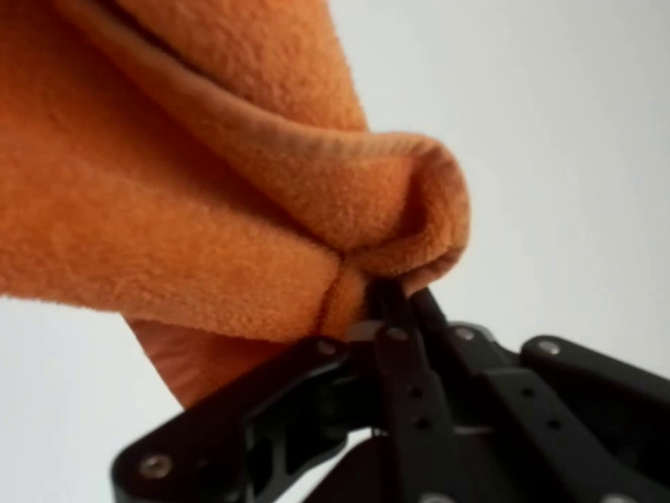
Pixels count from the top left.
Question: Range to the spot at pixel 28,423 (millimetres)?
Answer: Maybe 421 millimetres.

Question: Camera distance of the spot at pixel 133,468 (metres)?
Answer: Looks like 0.081 metres.

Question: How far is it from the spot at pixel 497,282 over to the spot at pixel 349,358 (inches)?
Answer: They're about 19.3 inches apart.

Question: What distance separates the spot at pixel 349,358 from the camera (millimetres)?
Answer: Close to 122 millimetres.

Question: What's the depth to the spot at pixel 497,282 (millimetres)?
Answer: The camera is 578 millimetres from the spot at pixel 497,282.

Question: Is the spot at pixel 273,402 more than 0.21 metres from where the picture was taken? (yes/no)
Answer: No.

